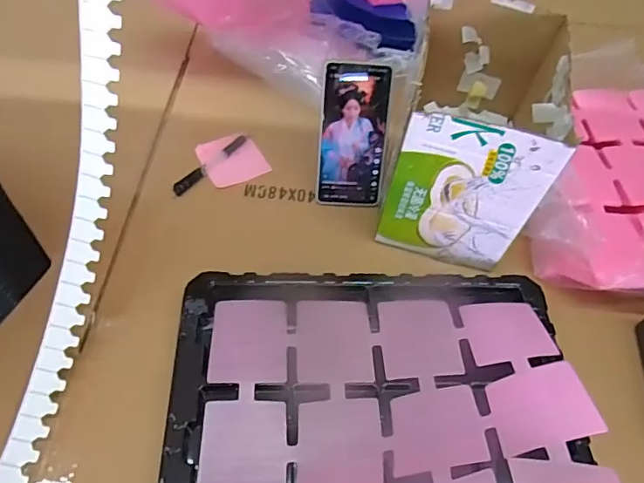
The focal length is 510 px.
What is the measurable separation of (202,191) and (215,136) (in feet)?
0.29

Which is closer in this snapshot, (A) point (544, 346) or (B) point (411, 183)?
(A) point (544, 346)

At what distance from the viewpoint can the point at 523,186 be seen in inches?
18.45

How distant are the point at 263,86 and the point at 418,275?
1.226ft

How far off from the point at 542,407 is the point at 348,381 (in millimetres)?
165

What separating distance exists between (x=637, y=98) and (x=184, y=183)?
605mm

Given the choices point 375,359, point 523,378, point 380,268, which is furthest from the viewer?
point 380,268

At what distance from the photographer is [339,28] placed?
0.71 meters

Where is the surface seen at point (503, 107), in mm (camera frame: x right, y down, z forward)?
(220, -163, 625)

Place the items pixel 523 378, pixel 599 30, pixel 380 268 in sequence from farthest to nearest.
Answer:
pixel 599 30
pixel 380 268
pixel 523 378

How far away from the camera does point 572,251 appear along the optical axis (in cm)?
55.8

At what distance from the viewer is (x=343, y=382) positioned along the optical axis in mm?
473

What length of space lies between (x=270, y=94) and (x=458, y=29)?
280mm

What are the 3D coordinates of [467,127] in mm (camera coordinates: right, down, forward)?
(124, -97, 437)

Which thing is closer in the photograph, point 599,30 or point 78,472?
point 78,472

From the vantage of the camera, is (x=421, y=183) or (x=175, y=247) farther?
(x=175, y=247)

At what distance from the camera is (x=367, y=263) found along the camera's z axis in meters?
0.56

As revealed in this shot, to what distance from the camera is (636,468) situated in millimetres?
546

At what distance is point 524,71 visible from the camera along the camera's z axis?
1.892 feet

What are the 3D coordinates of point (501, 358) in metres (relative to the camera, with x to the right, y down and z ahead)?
(0.160, 0.105, 0.460)

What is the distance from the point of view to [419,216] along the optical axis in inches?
21.35

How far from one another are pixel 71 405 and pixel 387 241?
0.36 meters

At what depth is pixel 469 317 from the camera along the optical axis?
20.02 inches
